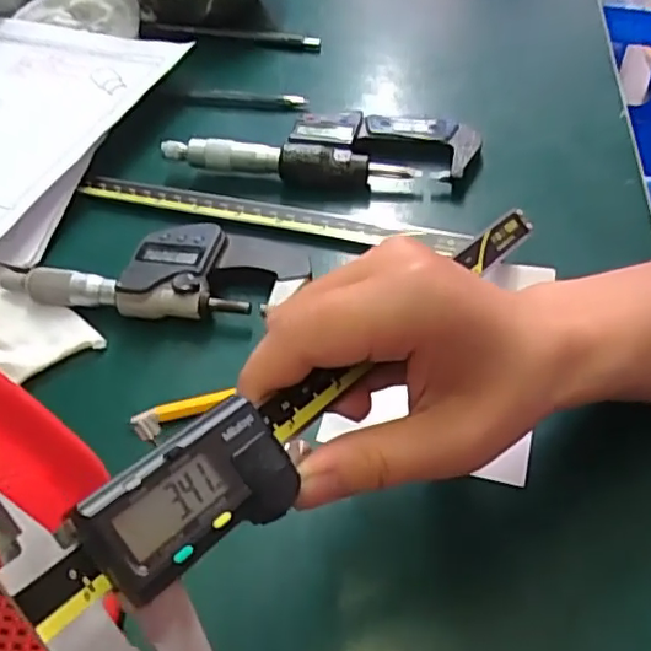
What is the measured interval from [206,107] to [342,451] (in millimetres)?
329

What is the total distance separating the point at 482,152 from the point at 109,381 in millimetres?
241

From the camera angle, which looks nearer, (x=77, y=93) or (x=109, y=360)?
(x=109, y=360)

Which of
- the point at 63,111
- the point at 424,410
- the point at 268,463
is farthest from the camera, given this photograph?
the point at 63,111

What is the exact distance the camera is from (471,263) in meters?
0.31

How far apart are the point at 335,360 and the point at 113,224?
0.806 ft

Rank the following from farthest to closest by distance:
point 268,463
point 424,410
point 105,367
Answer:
point 105,367 → point 424,410 → point 268,463

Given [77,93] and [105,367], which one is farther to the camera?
[77,93]

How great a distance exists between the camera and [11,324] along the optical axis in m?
0.36

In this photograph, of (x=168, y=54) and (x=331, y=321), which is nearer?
(x=331, y=321)

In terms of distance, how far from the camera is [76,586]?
161 mm

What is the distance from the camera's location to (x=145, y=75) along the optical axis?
0.45 metres

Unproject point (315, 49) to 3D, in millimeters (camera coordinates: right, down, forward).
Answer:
(-7, -190, 493)

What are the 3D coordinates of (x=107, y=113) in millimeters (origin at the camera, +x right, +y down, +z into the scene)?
(-134, -130, 436)

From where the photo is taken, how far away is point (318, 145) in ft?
1.33

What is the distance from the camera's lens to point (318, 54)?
491 mm

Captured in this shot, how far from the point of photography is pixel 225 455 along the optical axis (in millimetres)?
190

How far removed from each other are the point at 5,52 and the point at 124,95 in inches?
4.89

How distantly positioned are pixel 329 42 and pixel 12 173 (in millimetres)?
235

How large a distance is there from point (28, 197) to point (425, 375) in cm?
28.1

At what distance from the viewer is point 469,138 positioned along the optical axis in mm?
413

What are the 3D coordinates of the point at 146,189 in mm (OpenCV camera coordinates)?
(-104, -79, 410)

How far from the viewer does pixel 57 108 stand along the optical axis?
0.45 m
